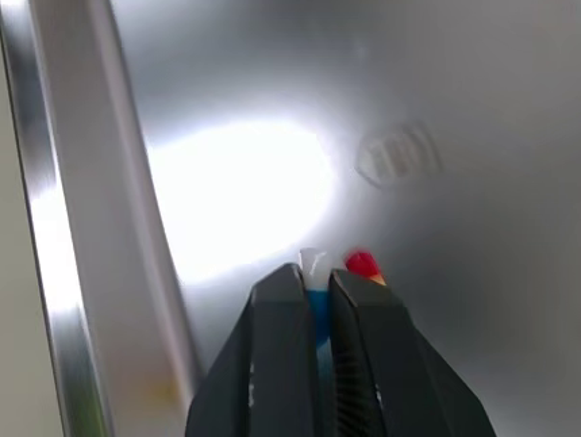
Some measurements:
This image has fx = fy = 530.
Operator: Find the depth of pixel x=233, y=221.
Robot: Around 6.0 inches
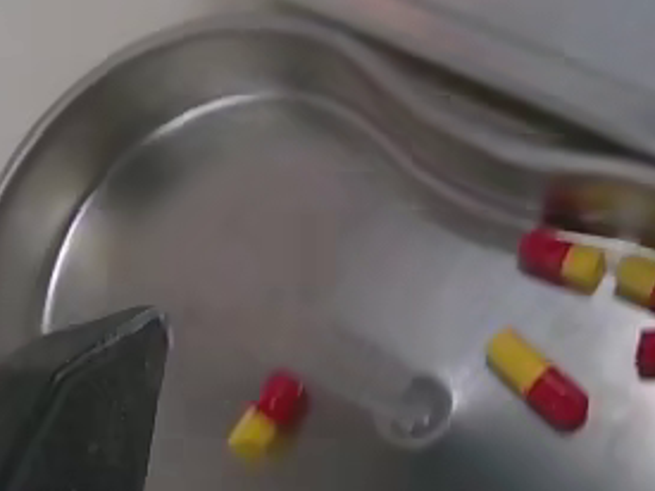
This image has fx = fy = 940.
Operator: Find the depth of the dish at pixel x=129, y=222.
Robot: Around 8.4 inches
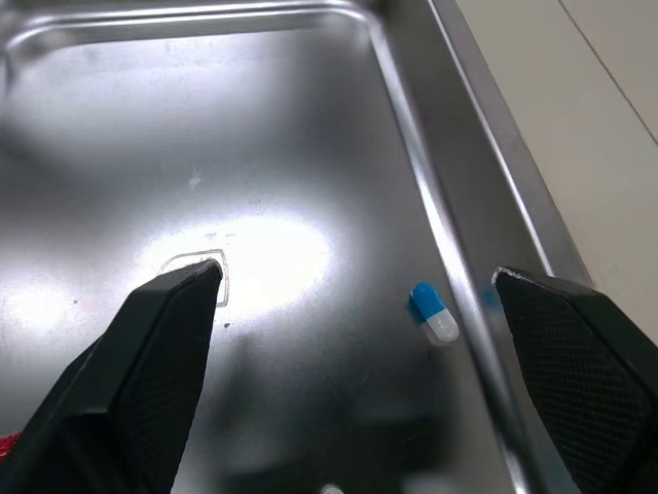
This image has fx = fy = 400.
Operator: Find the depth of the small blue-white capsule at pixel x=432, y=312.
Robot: Around 4.9 inches
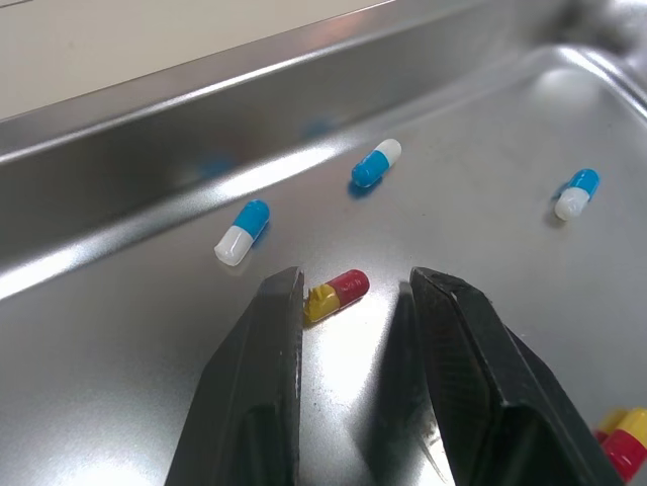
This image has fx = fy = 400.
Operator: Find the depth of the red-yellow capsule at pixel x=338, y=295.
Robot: Around 4.0 inches
